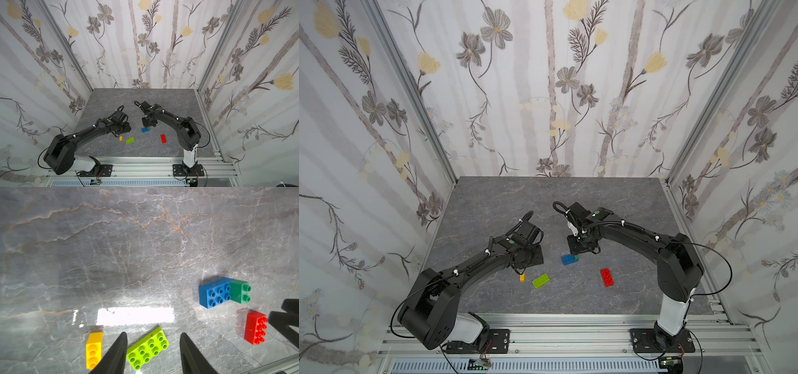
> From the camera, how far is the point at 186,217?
15.0 cm.
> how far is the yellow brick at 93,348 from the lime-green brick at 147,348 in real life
It comes to 7.5 cm.
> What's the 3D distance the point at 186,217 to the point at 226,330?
Looks like 23.3 cm.
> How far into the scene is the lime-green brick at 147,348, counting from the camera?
Close to 15.7 cm.
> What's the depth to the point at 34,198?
Looks like 9.8 cm.
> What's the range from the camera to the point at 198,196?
That's 15.0 cm.
